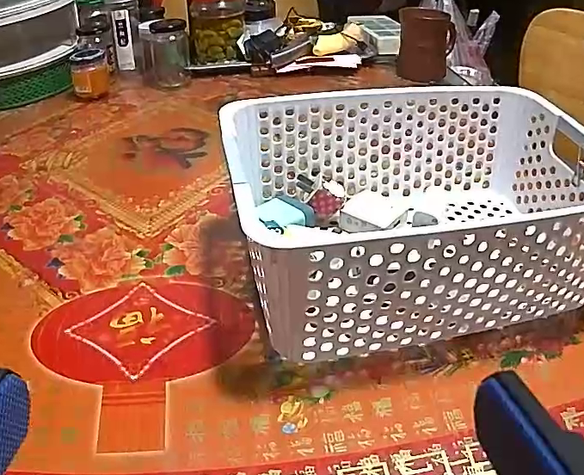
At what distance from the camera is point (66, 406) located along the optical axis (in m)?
0.363

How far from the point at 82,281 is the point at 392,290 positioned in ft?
0.989

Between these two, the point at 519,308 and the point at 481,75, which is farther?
the point at 481,75

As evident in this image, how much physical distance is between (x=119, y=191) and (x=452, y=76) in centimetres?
62.1

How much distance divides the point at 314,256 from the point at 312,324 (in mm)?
65

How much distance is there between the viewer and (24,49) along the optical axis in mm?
816

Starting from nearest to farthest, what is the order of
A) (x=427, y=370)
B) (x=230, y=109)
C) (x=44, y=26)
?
(x=427, y=370) → (x=230, y=109) → (x=44, y=26)

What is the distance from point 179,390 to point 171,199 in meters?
0.273

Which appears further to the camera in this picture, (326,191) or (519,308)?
(326,191)

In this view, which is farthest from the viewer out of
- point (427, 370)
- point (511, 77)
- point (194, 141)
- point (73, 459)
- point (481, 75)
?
point (511, 77)

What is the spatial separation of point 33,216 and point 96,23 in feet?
1.626

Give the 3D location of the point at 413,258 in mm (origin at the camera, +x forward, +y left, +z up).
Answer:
(319, -74, -13)

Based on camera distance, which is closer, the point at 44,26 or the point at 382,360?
the point at 382,360

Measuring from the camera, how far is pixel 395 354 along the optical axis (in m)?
0.393

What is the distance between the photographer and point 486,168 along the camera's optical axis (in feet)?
1.826

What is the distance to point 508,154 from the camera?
1.738ft

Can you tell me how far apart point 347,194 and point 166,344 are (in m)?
0.238

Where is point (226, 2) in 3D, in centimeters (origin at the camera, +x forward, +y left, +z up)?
(87.5, 11.2, 42.0)

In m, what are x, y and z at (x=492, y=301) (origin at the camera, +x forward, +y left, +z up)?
(0.368, -0.148, -0.047)

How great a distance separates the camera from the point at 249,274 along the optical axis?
493 mm

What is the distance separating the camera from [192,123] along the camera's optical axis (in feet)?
2.500

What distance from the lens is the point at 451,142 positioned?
53.5 centimetres

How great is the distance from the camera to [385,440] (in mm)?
339
